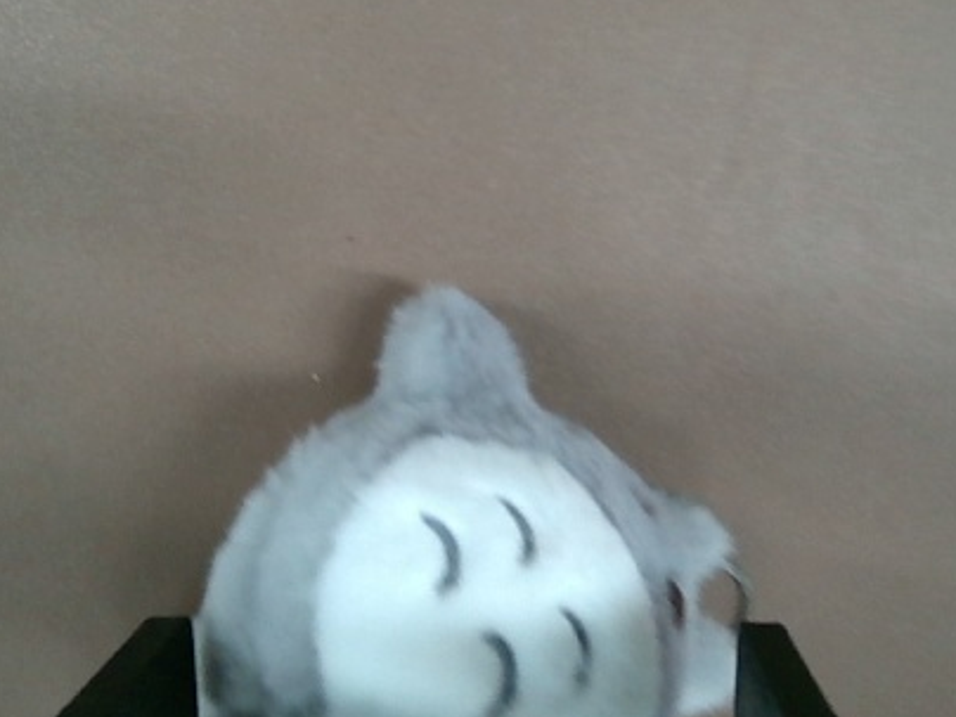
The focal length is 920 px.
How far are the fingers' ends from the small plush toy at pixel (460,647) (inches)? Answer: 1.3 inches
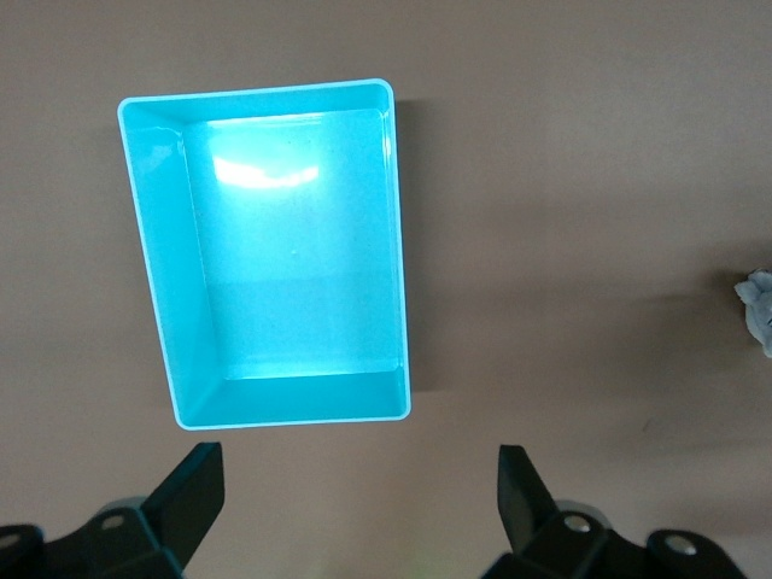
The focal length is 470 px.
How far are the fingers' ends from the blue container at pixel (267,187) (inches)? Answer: 16.3 inches
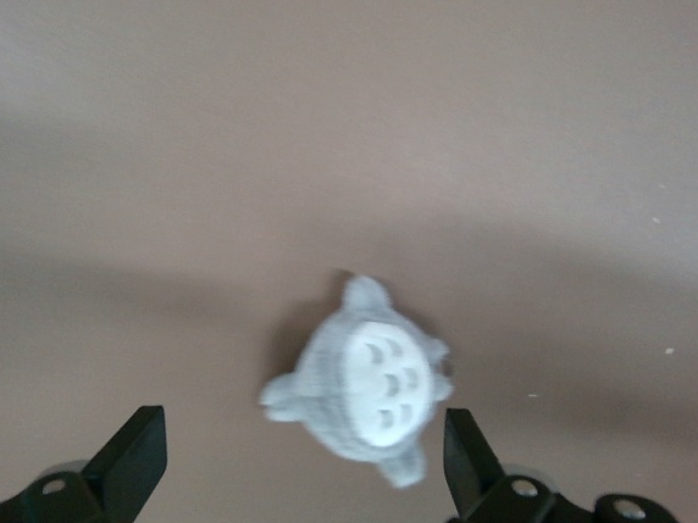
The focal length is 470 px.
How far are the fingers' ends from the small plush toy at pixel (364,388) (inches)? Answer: 4.2 inches
